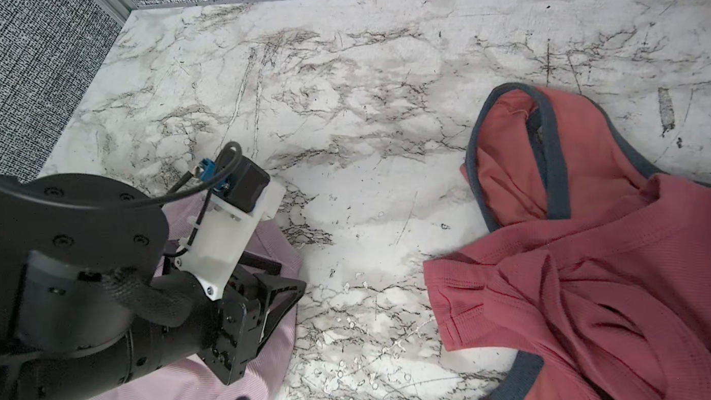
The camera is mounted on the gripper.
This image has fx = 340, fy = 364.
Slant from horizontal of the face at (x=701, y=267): 6°
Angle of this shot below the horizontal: 58°
